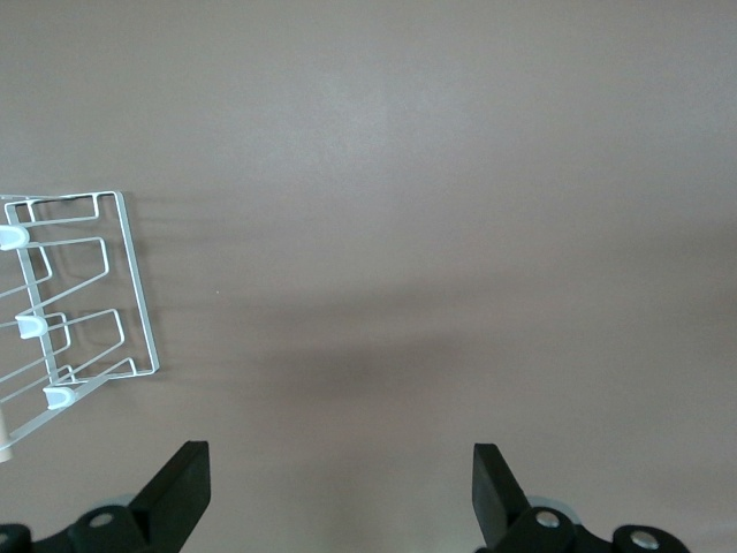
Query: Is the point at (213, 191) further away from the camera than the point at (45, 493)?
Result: no
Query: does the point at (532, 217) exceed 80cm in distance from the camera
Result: no
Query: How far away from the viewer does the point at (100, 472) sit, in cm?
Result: 59.6
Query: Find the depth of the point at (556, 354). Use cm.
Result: 56.8
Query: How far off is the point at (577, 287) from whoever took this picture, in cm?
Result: 55.0
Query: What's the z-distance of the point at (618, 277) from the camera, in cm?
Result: 54.8
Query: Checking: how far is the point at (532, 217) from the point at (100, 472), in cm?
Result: 65.4
